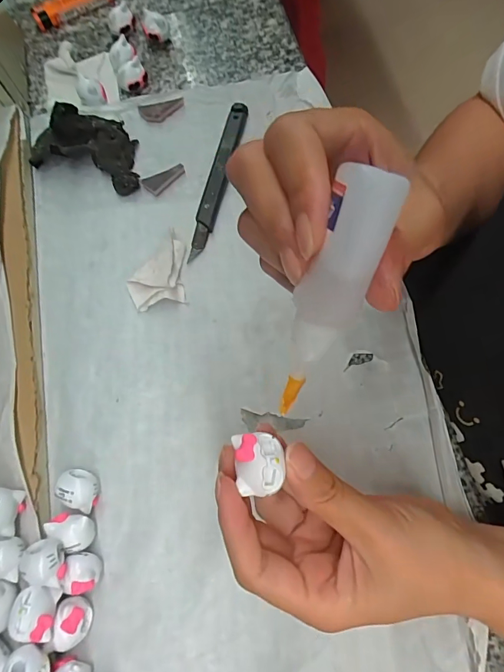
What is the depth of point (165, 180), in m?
0.322
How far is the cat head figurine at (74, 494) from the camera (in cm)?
24.5
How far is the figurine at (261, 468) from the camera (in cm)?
16.6
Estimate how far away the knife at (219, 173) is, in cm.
32.0
